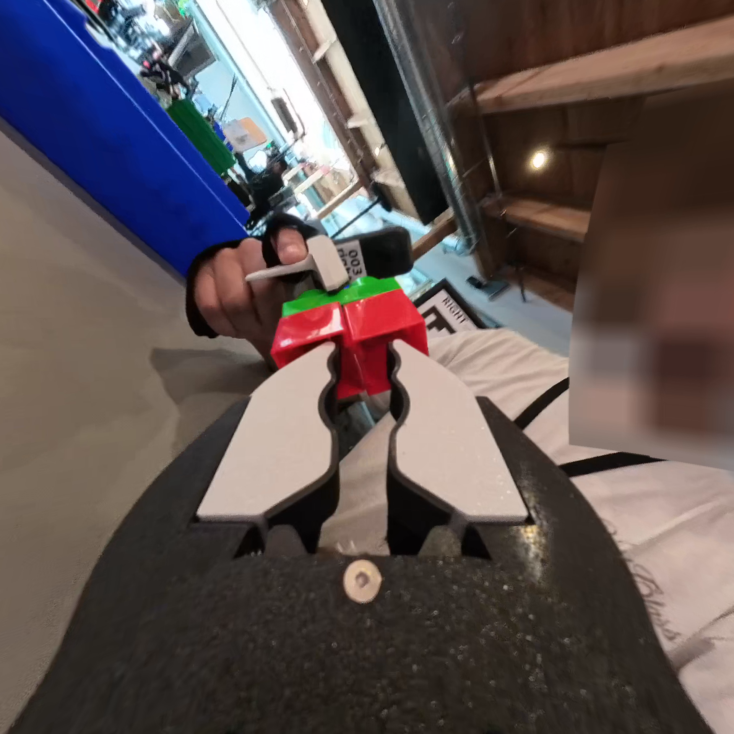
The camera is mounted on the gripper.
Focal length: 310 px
Could you check which is nearer to the camera, the grey table located at <79, 357> or the green block located at <357, 292>?
green block

Give the 3D distance separating the green block located at <357, 292> and the grey table located at <79, 357>. Use cm. Round it. Just the number.
18

Depth comparison between the spot at pixel <150, 158> and the spot at pixel <283, 119>: which is farther?
spot at pixel <283, 119>

